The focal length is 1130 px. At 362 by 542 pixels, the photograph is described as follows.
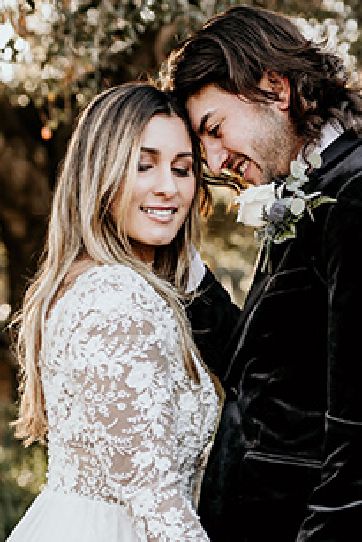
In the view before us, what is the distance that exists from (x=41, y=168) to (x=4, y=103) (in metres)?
0.47

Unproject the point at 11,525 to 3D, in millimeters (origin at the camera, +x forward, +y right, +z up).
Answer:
(7552, -1151, -1718)

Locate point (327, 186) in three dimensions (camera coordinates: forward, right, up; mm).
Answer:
(2326, 300, 172)

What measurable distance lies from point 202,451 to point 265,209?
0.61 m

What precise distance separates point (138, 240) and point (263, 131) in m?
0.43

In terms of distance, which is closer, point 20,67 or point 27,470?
point 20,67

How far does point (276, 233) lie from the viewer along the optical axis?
7.65ft

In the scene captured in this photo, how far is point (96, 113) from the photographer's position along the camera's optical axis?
8.65ft

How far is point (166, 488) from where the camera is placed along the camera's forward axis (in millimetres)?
2302

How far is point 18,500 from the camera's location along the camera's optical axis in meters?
7.71

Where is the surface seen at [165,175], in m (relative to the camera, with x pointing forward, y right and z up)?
(2.63, -0.04, 0.22)

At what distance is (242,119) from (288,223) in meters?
0.34

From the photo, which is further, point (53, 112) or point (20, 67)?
point (20, 67)

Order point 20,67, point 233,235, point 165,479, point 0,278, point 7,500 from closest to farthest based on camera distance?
1. point 165,479
2. point 20,67
3. point 7,500
4. point 233,235
5. point 0,278

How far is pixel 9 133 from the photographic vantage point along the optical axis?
22.1 ft

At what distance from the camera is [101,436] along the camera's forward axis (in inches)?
92.2

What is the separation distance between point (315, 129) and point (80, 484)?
0.94 m

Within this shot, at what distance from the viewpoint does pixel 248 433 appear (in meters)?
2.40

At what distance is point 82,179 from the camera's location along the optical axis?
2618 mm

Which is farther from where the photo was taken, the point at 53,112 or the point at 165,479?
the point at 53,112

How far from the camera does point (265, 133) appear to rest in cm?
255

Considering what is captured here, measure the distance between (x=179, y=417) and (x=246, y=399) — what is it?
17cm

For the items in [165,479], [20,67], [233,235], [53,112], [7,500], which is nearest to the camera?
[165,479]
